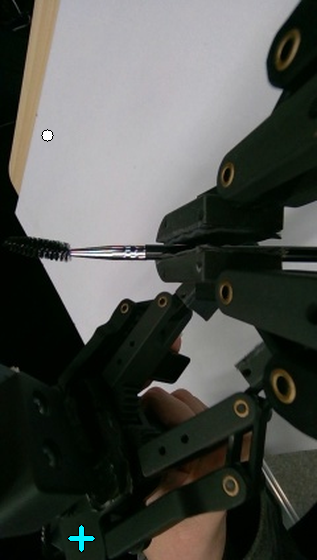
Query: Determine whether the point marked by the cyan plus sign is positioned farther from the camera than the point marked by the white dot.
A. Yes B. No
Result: B
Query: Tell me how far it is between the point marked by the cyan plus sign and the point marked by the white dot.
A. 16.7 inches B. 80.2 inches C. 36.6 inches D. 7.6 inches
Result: A
